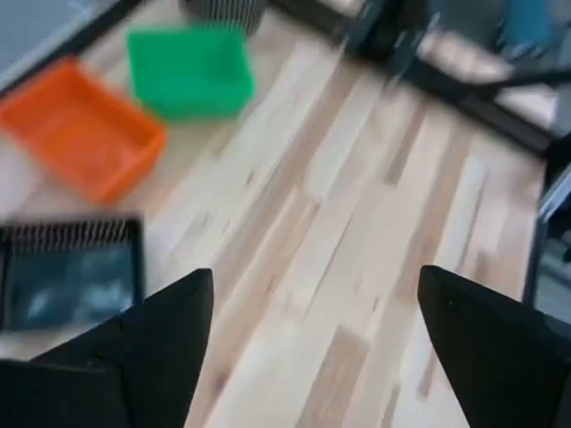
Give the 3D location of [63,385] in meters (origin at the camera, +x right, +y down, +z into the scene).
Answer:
(-0.026, 0.020, 0.044)

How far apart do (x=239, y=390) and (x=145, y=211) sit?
9.46 inches

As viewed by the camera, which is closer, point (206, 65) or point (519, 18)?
point (206, 65)

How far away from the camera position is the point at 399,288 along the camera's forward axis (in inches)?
20.48

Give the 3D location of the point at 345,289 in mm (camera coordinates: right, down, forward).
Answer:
(78, 98, 500)

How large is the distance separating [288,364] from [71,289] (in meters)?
0.255

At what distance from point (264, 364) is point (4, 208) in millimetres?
348

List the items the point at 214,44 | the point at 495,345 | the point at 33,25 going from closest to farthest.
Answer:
the point at 495,345 < the point at 214,44 < the point at 33,25

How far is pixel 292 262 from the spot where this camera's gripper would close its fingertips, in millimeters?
390

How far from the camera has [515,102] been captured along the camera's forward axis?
2.422 feet

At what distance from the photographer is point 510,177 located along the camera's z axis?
2.192 ft

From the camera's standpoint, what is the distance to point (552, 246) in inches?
33.20

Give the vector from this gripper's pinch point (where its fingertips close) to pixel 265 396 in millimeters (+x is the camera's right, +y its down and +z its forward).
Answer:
(-31, 182, 313)

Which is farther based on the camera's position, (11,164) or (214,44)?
(214,44)

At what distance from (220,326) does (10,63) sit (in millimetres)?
1637

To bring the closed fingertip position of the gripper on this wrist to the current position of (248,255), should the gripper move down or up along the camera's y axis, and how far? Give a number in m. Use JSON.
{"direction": "down", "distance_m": 0.032}

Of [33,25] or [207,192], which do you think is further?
[33,25]

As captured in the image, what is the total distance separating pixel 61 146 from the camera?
0.474m

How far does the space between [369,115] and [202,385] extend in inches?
18.80

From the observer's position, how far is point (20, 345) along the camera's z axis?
38.4 cm

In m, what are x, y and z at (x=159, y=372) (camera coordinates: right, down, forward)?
(-0.023, 0.029, 0.070)

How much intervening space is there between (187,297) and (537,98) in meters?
0.901

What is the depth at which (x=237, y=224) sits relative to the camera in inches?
19.72

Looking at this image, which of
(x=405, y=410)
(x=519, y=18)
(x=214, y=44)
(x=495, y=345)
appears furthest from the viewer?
(x=519, y=18)

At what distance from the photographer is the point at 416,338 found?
0.496 m

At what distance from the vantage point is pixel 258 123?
0.580 metres

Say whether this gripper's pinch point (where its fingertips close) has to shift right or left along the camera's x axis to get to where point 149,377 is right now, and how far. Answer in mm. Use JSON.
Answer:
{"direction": "left", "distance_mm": 32}
